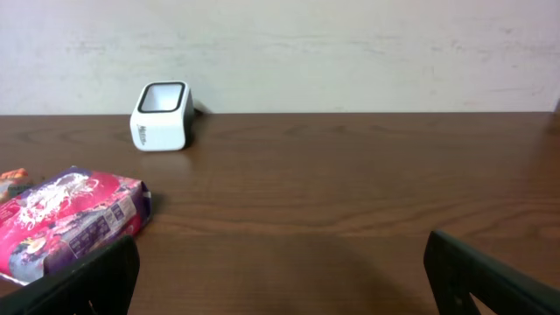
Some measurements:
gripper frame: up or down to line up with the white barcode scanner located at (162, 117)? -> Down.
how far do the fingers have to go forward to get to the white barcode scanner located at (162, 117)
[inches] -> 14.4 inches.
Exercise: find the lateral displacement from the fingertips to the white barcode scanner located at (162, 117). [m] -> Left 0.188 metres.
